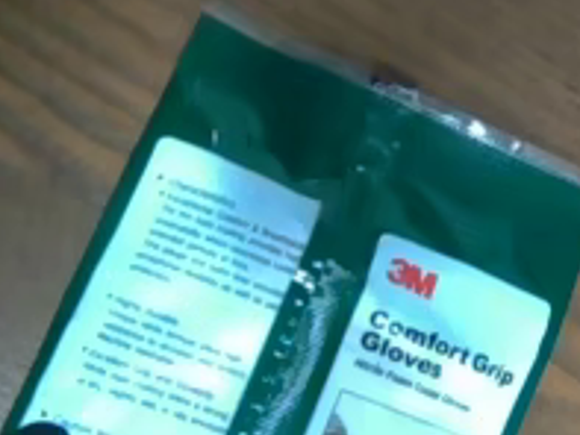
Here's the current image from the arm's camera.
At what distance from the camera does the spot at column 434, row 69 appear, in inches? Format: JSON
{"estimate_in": 12.0}
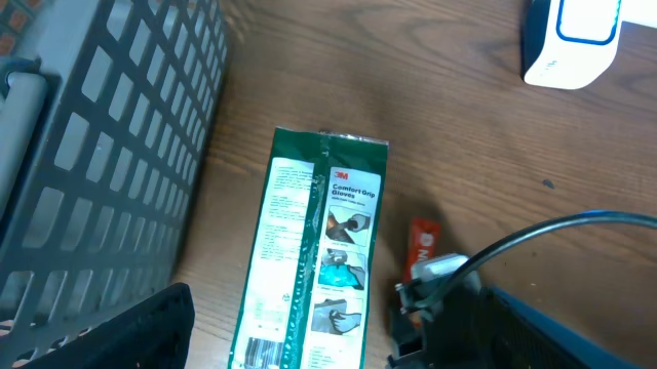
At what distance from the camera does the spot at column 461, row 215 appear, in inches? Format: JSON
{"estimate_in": 15.5}
